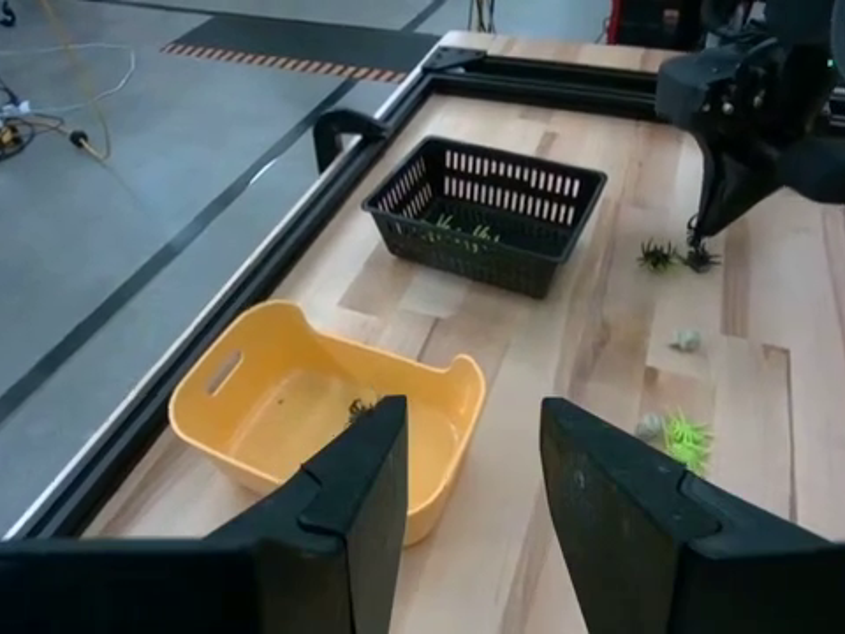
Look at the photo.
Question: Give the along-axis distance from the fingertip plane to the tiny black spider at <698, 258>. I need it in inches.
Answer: Approx. 13.0 inches.

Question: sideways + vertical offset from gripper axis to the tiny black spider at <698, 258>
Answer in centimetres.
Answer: Right by 19.9 centimetres, then down by 4.7 centimetres.

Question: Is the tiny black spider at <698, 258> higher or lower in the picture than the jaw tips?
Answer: Higher.

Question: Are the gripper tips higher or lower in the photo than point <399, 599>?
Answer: Higher.

